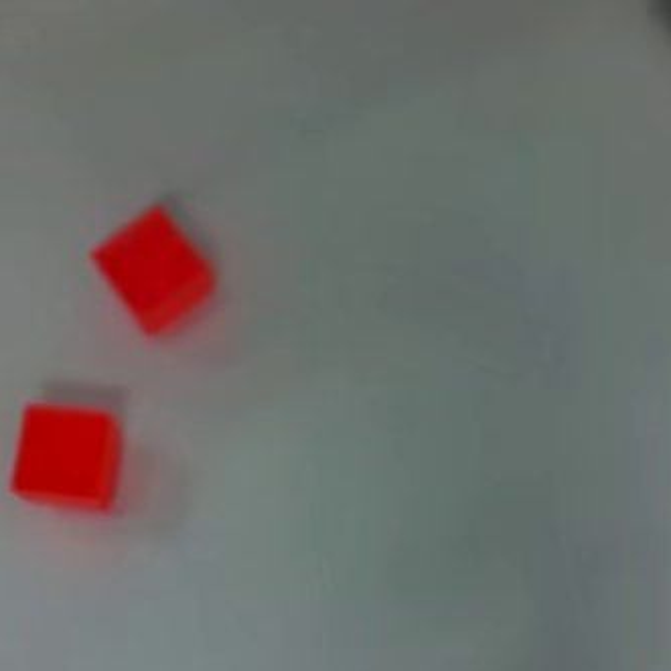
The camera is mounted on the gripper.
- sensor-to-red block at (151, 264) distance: 22.2 cm
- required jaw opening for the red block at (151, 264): 1.6 cm
